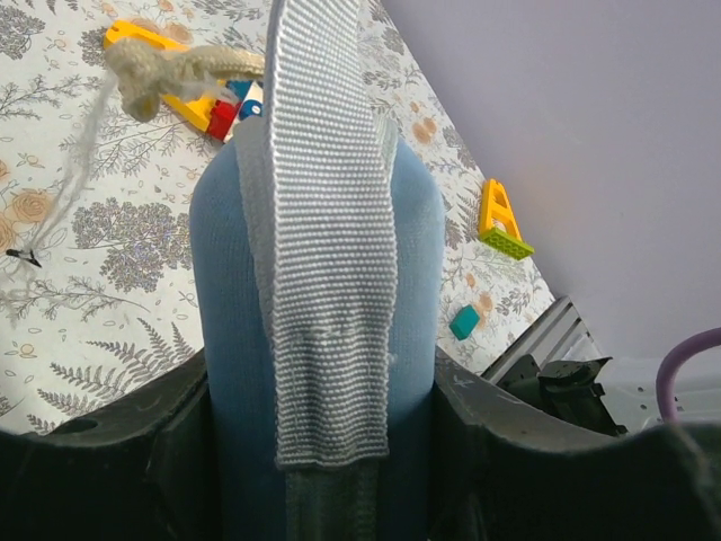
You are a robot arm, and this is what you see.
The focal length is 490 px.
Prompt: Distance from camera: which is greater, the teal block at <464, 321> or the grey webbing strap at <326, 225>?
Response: teal block

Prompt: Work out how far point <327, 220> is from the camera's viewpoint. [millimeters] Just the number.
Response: 76

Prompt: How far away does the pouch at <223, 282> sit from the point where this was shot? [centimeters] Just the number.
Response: 7.8

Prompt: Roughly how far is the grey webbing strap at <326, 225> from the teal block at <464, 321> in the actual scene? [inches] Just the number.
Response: 23.2

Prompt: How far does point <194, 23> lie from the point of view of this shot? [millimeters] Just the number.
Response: 557

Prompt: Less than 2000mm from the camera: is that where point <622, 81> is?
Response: yes

